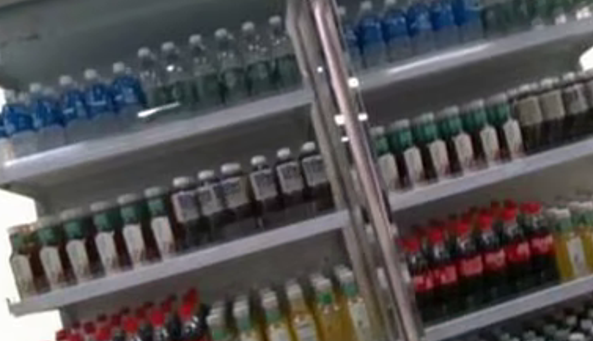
(1) How far from the camera would you say the point at x=77, y=238 is?
(a) 4.3 ft (b) 6.4 ft
Solution: a
(2) depth of the point at x=44, y=330 relative to the point at x=419, y=139, how much more
(a) 1.4 ft (b) 1.0 ft
Solution: b
(3) depth from camera for the point at x=559, y=222
(a) 4.5 ft (b) 9.7 ft (c) 44.9 ft (d) 20.9 ft
Solution: a
